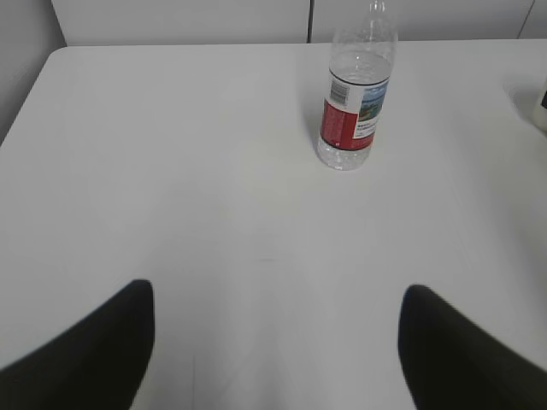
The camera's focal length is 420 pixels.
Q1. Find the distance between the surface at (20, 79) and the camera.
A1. 63.0 cm

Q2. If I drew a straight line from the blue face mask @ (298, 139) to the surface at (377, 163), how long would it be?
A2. blue face mask not found

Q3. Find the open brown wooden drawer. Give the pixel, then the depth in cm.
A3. not in the image

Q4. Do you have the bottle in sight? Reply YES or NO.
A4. YES

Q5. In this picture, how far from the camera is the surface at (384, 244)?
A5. 43.2 cm

